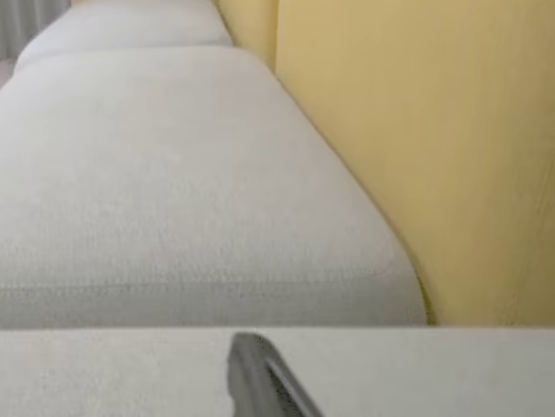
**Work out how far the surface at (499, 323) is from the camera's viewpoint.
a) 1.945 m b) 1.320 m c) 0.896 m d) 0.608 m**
d

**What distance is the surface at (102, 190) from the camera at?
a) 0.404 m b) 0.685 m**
b

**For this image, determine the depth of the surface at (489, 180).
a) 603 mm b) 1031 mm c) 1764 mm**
a

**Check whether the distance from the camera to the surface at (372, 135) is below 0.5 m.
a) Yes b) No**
b

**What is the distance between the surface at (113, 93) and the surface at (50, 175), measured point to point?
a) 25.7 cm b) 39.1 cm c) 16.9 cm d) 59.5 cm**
b

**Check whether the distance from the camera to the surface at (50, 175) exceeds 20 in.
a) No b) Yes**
b

